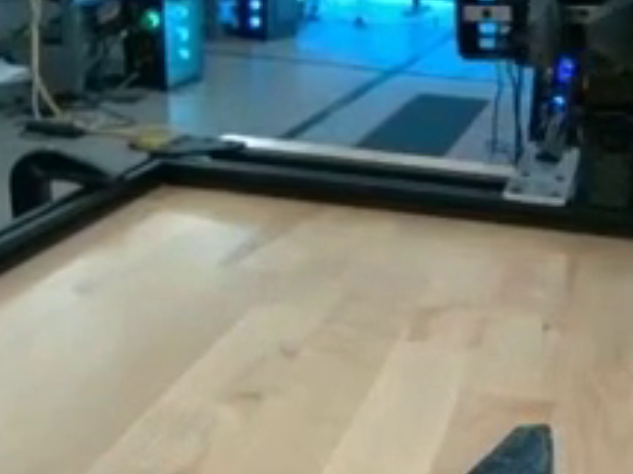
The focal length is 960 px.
Q: What's the depth of the spot at pixel <372, 237> in this frame?
A: about 72.1cm
Q: depth from camera for the spot at pixel <83, 122>
A: about 441.4cm
Q: distance camera the spot at pixel <560, 304>
A: about 59.5cm
